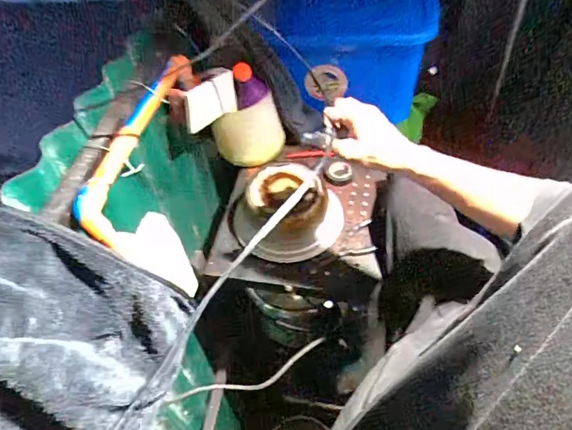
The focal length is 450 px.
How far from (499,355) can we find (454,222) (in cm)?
42.4

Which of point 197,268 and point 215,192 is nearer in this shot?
point 197,268

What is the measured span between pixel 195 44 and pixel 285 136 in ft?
1.013

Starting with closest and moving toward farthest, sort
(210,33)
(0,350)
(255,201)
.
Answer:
(0,350) < (210,33) < (255,201)

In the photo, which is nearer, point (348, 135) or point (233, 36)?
point (348, 135)

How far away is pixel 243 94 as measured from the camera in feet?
2.719

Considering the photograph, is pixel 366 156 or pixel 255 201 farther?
pixel 255 201

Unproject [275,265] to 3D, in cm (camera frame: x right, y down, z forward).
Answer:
(-1.9, 8.9, 79.4)

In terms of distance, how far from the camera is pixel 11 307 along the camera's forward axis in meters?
0.404

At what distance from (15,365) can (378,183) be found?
27.94 inches

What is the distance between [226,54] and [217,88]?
5.8 cm

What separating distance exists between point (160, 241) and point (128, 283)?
0.300 ft

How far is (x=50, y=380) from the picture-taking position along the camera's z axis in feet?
1.340

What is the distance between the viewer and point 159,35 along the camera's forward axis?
668 millimetres

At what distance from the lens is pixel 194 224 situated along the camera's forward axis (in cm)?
98.4

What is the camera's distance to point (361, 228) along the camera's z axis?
2.740 ft

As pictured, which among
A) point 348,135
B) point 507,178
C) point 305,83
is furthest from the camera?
point 305,83

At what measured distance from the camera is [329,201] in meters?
0.820

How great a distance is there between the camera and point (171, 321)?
0.546 metres

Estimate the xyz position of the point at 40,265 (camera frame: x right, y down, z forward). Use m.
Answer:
(-0.237, 0.048, 0.432)

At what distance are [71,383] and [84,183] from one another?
0.687 feet

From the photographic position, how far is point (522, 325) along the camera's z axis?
0.260 metres

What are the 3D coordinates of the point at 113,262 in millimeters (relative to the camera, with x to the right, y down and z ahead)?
(-179, 50, 465)
